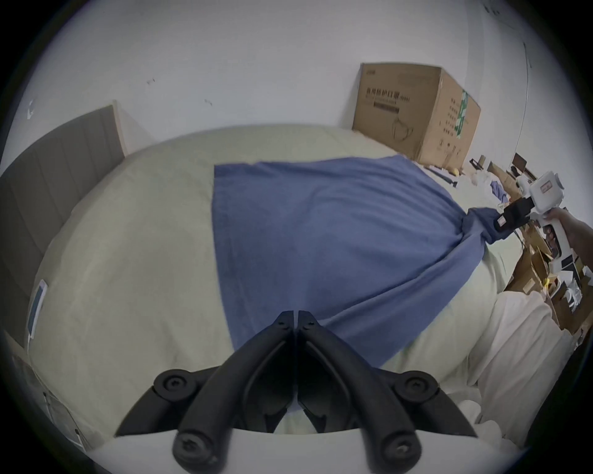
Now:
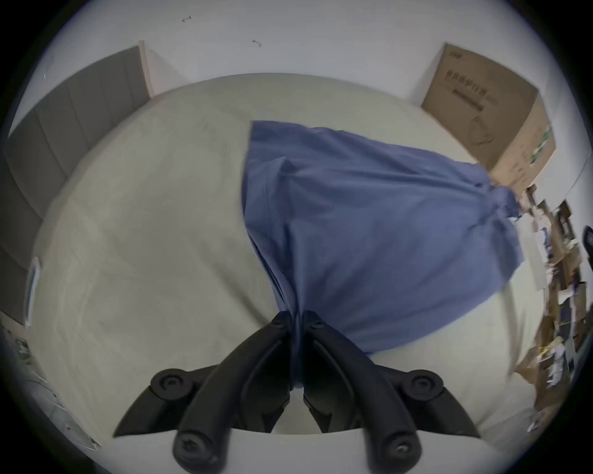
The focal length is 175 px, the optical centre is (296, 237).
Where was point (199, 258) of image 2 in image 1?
[192, 237]
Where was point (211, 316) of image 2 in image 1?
[201, 261]
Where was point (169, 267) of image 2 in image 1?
[172, 245]
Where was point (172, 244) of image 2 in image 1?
[173, 234]
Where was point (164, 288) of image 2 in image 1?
[169, 256]
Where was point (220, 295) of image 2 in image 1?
[206, 250]
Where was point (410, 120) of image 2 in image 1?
[335, 140]
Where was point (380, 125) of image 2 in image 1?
[306, 150]
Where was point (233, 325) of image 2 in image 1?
[215, 262]
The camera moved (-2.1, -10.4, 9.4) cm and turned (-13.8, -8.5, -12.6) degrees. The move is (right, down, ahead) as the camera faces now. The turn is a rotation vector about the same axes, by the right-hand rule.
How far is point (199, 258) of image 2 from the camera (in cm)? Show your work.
Match in image 1: (192, 237)
Lens distortion: too large to triangulate
Depth by eye ≈ 14.0 cm
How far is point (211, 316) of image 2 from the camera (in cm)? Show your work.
Match in image 1: (201, 261)
Lens distortion: too large to triangulate
Depth by eye ≈ 11.7 cm
